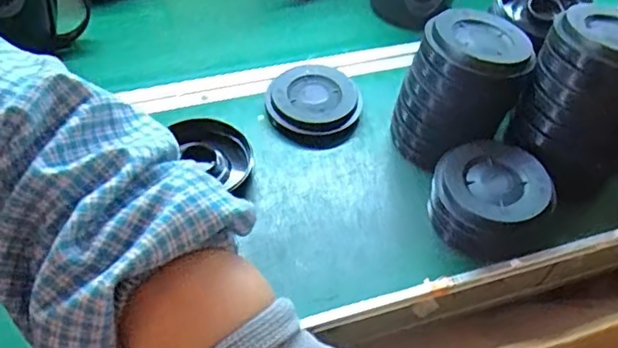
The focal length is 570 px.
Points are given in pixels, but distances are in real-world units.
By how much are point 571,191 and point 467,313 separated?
20.7 centimetres

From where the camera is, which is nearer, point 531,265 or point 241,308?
point 241,308

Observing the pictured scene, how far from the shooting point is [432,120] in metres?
0.68

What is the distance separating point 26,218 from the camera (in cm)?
22.0

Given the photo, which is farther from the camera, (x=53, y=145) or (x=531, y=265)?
(x=531, y=265)

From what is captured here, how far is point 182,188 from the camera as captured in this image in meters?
0.22

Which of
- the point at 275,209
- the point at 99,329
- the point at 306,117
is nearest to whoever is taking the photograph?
the point at 99,329

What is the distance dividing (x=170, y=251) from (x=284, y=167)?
47.3 cm

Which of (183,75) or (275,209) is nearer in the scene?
(275,209)

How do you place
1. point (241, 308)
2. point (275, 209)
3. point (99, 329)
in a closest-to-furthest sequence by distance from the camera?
1. point (99, 329)
2. point (241, 308)
3. point (275, 209)

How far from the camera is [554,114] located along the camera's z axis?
2.102 feet

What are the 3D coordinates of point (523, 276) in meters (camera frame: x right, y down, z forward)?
(0.275, 0.132, 0.729)

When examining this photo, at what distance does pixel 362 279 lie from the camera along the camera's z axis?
1.899ft

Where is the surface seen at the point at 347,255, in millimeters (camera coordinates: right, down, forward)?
(41, 86, 601)

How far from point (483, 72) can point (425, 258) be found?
213 millimetres

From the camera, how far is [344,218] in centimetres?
63.3

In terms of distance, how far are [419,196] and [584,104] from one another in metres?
0.20

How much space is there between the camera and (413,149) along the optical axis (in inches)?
27.96

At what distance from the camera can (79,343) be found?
0.20m

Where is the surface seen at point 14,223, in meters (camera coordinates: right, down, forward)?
(-0.112, 0.019, 0.216)

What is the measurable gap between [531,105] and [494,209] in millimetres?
166

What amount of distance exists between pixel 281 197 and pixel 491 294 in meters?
0.31

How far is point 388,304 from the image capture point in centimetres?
57.0
